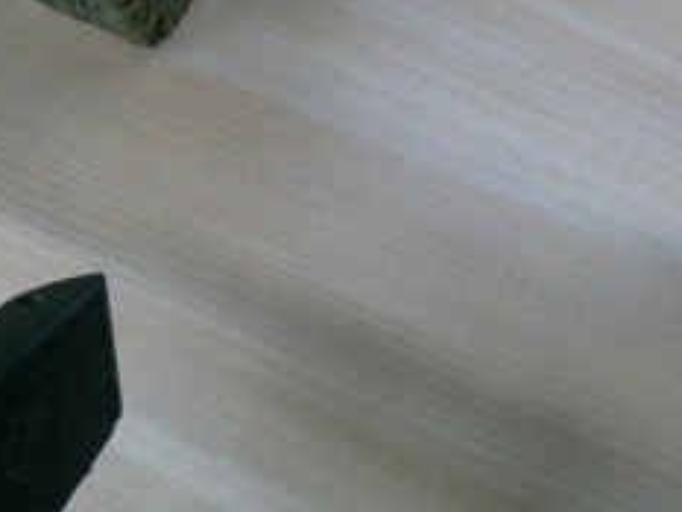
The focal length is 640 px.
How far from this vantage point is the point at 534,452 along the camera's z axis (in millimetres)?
122

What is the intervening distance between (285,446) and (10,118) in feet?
0.32

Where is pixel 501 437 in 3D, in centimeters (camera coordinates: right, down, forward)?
(3.2, 3.6, 12.4)

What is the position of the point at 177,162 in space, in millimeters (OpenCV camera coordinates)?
(-36, -21, 142)

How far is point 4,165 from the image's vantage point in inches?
5.74

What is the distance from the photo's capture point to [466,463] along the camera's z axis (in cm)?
12.3

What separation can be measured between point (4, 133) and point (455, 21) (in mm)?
106

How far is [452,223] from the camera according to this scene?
0.437ft

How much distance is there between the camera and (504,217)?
13.2 centimetres

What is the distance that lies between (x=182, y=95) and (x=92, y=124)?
2.2 cm

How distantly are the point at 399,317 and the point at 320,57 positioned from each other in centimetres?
6.1

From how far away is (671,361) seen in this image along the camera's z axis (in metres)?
0.12

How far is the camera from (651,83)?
5.33 inches

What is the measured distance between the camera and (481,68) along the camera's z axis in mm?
140

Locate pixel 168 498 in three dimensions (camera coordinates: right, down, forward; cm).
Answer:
(-3.4, 4.8, 12.7)

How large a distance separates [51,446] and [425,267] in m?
0.08

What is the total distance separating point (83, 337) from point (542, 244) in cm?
9.0

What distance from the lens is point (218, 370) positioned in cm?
13.2
